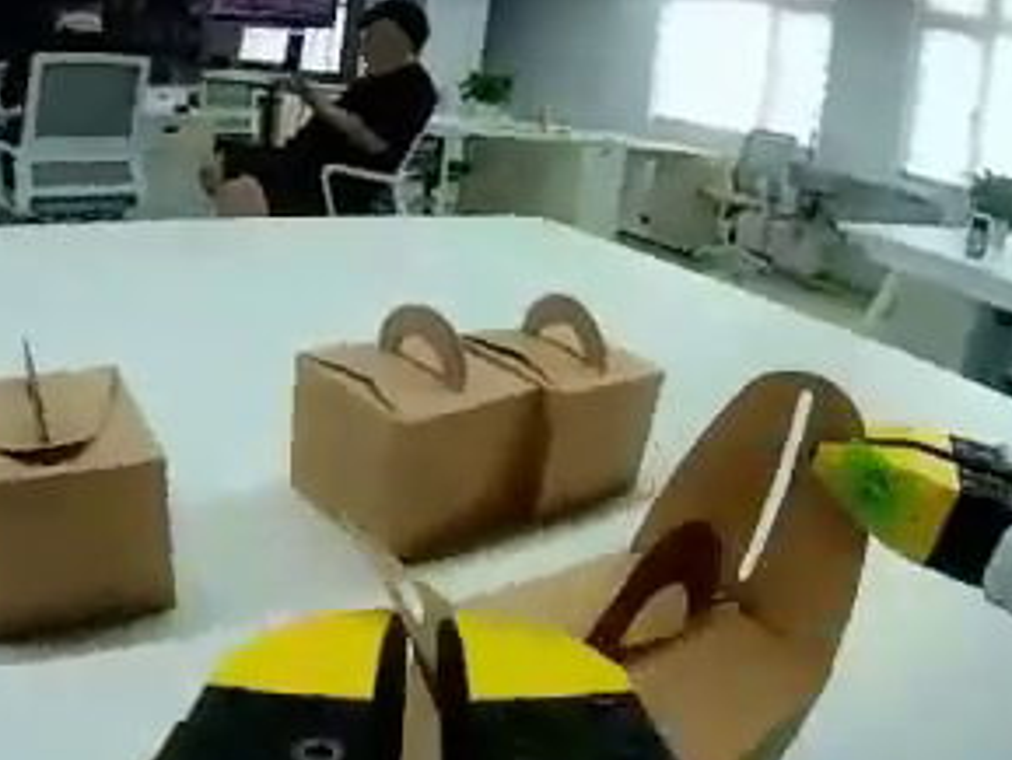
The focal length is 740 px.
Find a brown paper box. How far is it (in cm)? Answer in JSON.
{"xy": [723, 646], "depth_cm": 19.4}
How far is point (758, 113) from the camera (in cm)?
462.1
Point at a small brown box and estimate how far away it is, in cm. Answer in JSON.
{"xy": [600, 390], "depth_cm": 40.5}
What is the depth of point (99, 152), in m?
2.441
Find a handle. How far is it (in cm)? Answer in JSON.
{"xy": [404, 323], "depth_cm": 40.6}
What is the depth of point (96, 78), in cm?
233.0
